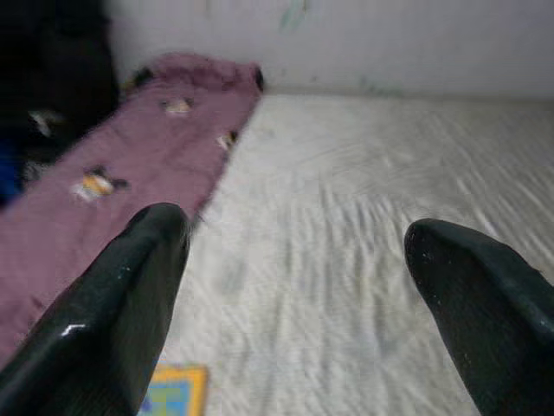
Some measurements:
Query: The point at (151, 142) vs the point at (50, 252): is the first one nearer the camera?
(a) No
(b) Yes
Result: a
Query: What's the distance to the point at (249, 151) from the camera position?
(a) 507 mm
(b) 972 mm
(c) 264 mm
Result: b
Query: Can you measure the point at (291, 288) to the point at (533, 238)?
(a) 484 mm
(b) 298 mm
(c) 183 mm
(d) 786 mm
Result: a
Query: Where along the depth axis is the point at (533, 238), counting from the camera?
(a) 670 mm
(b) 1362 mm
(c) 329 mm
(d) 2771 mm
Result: a
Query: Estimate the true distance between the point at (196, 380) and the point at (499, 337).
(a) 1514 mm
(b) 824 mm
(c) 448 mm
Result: c
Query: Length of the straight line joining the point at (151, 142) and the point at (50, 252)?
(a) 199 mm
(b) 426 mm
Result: b
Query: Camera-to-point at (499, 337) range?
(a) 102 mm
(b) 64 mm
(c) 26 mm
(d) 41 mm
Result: b
